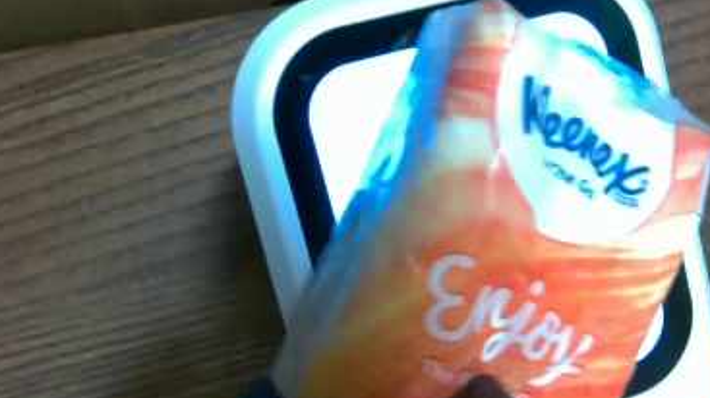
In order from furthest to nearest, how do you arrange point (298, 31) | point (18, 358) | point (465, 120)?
point (18, 358) > point (298, 31) > point (465, 120)

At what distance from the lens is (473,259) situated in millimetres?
81

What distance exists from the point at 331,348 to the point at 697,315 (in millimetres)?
86

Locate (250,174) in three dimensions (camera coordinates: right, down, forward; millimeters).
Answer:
(-19, -4, 115)

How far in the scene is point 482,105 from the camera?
0.081m

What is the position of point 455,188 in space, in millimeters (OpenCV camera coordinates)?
(13, -1, 81)

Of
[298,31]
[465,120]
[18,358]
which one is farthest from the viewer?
[18,358]

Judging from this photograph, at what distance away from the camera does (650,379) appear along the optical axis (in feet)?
0.421

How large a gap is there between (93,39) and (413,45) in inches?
5.33

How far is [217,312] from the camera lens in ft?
0.620

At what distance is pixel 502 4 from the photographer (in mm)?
84

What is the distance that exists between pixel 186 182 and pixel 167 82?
35 millimetres

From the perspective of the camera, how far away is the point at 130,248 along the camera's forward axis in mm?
192

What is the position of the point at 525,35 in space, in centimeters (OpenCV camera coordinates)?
(2.3, -2.2, 8.3)

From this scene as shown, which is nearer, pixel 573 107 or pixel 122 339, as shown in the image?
pixel 573 107

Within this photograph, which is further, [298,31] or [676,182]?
[298,31]

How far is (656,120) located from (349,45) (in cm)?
5.6

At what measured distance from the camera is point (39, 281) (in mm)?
187

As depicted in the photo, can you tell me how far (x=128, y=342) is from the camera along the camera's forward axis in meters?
0.185

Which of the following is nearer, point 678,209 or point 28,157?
point 678,209

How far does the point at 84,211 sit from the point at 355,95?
11.6 cm

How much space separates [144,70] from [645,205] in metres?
0.170

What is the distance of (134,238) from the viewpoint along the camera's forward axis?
19.2 centimetres
